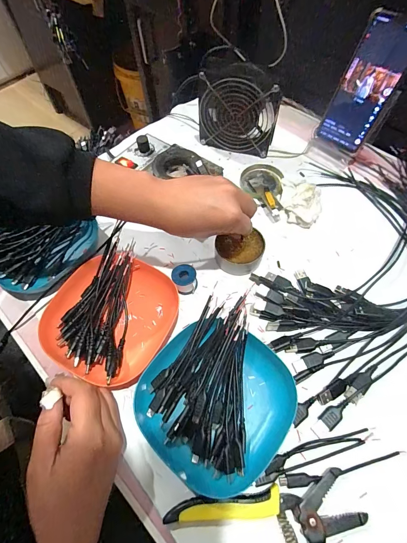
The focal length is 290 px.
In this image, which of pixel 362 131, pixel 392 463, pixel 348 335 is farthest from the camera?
pixel 362 131

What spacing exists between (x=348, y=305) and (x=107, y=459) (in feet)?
0.962

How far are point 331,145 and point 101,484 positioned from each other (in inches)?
20.81

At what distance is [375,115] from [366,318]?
0.984 ft

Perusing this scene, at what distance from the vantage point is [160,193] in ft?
0.959

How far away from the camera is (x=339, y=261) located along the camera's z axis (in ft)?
1.261

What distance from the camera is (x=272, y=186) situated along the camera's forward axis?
17.87 inches

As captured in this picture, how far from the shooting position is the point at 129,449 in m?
0.285

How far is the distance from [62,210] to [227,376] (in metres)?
0.252

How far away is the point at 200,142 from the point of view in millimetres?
502

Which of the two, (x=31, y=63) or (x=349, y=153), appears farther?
(x=31, y=63)

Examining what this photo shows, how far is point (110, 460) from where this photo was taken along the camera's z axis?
0.238m

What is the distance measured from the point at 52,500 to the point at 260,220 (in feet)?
1.231

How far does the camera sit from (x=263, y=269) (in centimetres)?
38.3

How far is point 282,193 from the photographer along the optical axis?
0.427 meters

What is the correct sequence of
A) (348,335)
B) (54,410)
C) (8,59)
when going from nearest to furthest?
(54,410) < (348,335) < (8,59)

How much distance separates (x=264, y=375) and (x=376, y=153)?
1.333 feet

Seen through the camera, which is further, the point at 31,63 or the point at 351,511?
the point at 31,63

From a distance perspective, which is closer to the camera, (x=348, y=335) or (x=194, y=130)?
(x=348, y=335)

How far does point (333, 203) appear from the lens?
0.433 meters

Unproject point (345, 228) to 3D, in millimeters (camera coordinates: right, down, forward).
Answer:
(201, -60, 413)

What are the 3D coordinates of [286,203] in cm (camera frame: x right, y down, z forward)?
(11.8, -9.6, 41.6)

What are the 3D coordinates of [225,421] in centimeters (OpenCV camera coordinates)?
(2.2, 14.6, 28.4)
